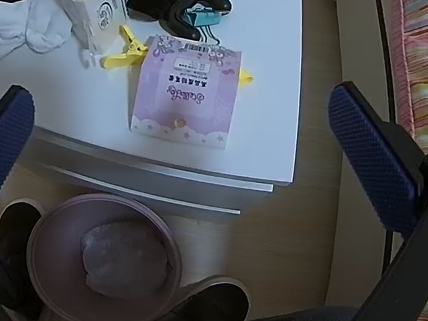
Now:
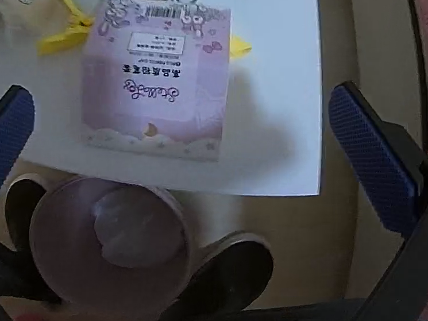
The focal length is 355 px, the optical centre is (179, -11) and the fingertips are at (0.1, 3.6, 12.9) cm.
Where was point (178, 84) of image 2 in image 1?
[204, 92]
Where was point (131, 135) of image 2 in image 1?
[166, 126]
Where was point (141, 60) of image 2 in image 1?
[181, 73]
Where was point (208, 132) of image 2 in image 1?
[220, 127]
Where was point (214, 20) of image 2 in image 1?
[230, 56]
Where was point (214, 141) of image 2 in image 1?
[223, 134]
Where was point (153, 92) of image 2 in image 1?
[187, 95]
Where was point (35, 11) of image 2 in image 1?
[105, 36]
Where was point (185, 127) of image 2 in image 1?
[205, 122]
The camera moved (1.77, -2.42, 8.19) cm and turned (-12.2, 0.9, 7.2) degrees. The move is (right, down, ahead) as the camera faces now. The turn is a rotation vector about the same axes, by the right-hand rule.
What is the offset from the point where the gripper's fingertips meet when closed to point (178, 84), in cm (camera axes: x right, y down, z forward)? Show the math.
In image 1: (204, 92)
Lens distortion: small
Corrected for the turn = (204, 92) rotated by (12.2, -0.9, -7.2) degrees = (205, 10)
Parallax in y = 10 − 84 = -74 px
Pixels from centre = 10 − (-11) = 21 px
Depth = (focal length × move down − pixels from centre × move ahead) ÷ parallax = (355 × (-2.42) − 21 × 8.19) ÷ (-74) = (-859.1 − 171.99) ÷ (-74) = -1031.09 ÷ (-74) = 13.9 cm
Right of the camera = (x − centre x) × depth ÷ focal length = (178 − 179) × 13.9 ÷ 355 = 0.0 cm
Down from the camera = (y − centre y) × depth ÷ focal length = (84 − (-11)) × 13.9 ÷ 355 = 3.7 cm
From the fingertips = (right, down, depth) − fingertips = (0.0, 3.7, 13.9) − (0.1, 3.6, 12.9) = (-0.1, 0.1, 1.0) cm
Between the fingers? maybe
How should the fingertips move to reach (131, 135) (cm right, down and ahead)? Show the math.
In image 1: (166, 126)
Lens distortion: noticeable, but triangulation still works here
Corrected for the turn = (166, 126) rotated by (12.2, -0.9, -7.2) degrees = (173, 46)
Parallax in y = 46 − 135 = -89 px
Pixels from centre = 46 − (-11) = 57 px
Depth = (focal length × move down − pixels from centre × move ahead) ÷ parallax = (355 × (-2.42) − 57 × 8.19) ÷ (-89) = (-859.1 − 466.83) ÷ (-89) = -1325.93 ÷ (-89) = 14.9 cm
Right of the camera ≈ -2.2 cm
Down from the camera ≈ 6.6 cm
From the fingertips = (right, down, depth) − fingertips = (-2.2, 6.6, 14.9) − (0.1, 3.6, 12.9) = (-2.3, 3.0, 2.0) cm
Between the fingers? no
